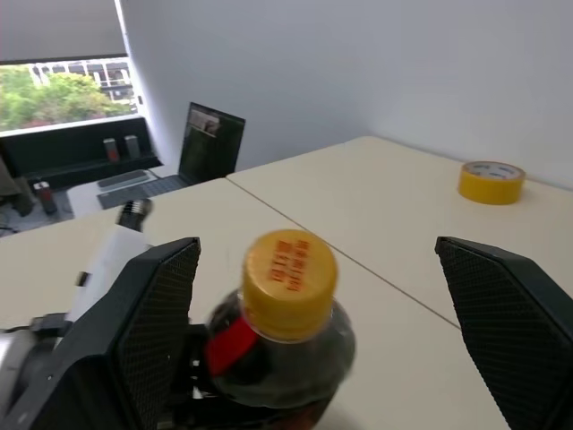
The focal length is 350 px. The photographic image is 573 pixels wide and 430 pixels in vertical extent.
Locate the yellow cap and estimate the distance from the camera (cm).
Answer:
(288, 283), 9.3 cm

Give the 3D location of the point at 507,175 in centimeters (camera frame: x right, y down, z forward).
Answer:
(34.3, -6.3, 53.6)

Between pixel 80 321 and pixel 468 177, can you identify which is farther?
pixel 468 177

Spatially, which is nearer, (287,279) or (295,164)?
(287,279)

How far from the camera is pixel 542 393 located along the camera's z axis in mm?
63

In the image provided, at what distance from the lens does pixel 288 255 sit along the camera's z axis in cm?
9.8

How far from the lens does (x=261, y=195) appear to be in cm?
60.1

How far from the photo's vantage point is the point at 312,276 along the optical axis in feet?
0.310

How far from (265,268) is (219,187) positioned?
567 millimetres

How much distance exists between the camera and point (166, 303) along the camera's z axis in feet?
0.257

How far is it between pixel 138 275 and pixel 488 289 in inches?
3.02

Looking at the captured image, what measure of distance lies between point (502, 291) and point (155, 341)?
0.239ft

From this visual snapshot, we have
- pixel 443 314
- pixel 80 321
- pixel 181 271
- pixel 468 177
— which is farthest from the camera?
pixel 468 177

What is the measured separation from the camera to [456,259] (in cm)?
9.3

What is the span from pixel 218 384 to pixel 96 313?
74 mm

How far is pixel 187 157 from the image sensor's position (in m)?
0.949

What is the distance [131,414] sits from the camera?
6.2 centimetres

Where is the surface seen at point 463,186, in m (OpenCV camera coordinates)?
(0.287, -0.047, 0.559)
